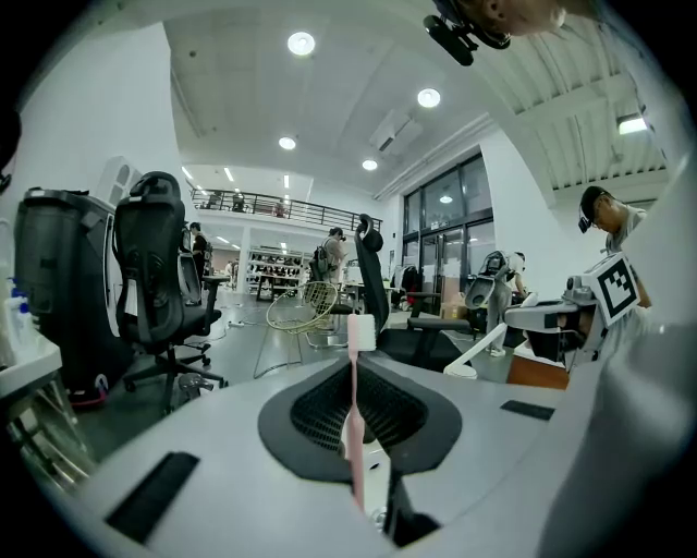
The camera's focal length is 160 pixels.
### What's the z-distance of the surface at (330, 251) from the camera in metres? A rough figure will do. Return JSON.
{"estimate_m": 2.4}

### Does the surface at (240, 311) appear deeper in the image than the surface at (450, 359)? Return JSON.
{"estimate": true}

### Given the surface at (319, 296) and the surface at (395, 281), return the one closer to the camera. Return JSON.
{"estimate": "surface at (319, 296)"}

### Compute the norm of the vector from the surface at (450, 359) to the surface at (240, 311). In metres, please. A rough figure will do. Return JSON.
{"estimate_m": 3.2}

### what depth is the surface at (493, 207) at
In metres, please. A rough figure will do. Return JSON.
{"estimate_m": 2.6}

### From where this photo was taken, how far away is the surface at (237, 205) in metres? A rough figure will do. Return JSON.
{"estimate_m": 4.7}

